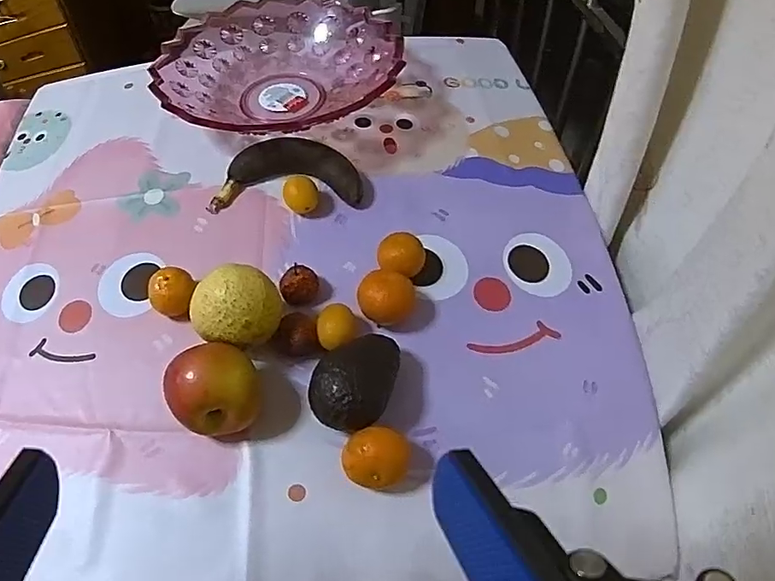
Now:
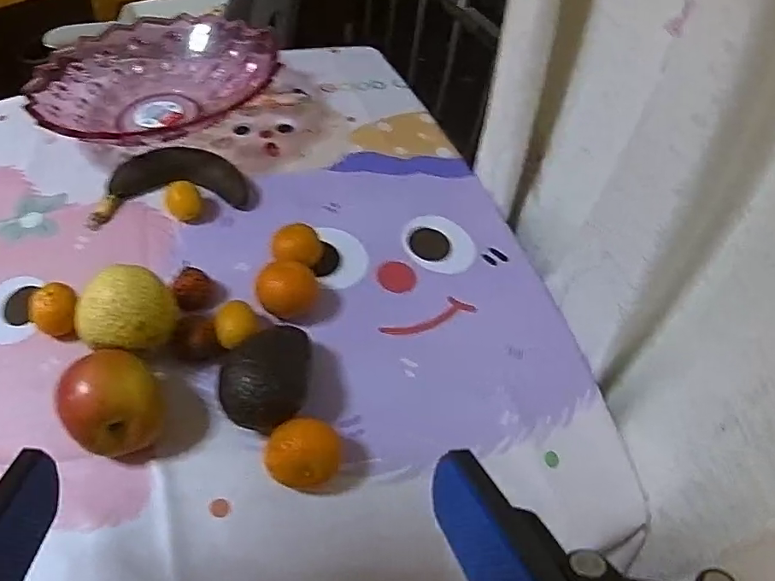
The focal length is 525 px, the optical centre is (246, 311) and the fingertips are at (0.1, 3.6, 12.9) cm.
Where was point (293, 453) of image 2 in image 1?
[365, 458]
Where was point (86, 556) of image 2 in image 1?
[173, 520]
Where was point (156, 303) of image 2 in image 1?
[263, 305]
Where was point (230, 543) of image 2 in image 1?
[301, 525]
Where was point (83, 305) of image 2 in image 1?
[197, 299]
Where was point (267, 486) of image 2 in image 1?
[340, 480]
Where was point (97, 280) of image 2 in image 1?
[211, 278]
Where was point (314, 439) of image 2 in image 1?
[385, 448]
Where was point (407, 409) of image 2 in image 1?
[479, 427]
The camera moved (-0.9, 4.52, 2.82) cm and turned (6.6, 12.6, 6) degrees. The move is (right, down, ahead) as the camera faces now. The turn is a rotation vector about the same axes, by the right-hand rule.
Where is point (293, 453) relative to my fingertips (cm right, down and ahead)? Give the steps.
Match in image 1: (365, 458)
Lens distortion: small
Without the rotation = (365, 458) rotated by (-6.6, -12.6, -6) degrees = (268, 513)
Disparity in y = 513 - 453 = 60 px
Pixels from centre = 513 - 311 = 202 px
Depth = (focal length * move down - pixels from centre * move ahead) / disparity = (525 * 4.52 - 202 * 2.82) / 60 = (2373 - 569.64) / 60 = 1803.36 / 60 = 30.1 cm
Right of the camera ~ 2.8 cm
Down from the camera ~ 8.4 cm
Offset = (right, down, depth) - fingertips = (2.8, 8.4, 30.1) - (0.1, 3.6, 12.9) = (2.7, 4.8, 17.2) cm
Would the fingertips close on that exact spot? no
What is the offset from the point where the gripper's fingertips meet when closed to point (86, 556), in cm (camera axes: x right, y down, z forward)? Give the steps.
Match in image 1: (173, 520)
Lens distortion: too large to triangulate
Depth by eye ~ 29.0 cm
Right of the camera ~ -9.9 cm
Down from the camera ~ 15.3 cm
Offset = (right, down, depth) - fingertips = (-9.9, 15.3, 29.0) - (0.1, 3.6, 12.9) = (-10.0, 11.7, 16.1) cm
Would the fingertips close on that exact spot? no
